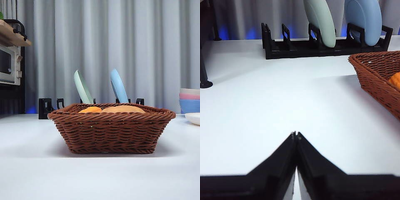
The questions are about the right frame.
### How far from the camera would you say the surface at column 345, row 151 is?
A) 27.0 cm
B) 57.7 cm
A

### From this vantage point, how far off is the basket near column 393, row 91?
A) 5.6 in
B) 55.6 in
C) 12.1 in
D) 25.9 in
C

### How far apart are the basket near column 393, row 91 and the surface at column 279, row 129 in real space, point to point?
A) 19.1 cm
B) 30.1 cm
A

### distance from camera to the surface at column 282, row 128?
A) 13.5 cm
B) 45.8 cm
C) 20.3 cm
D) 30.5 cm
D

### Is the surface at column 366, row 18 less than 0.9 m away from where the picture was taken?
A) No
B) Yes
B

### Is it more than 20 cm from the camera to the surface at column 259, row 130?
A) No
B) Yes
B

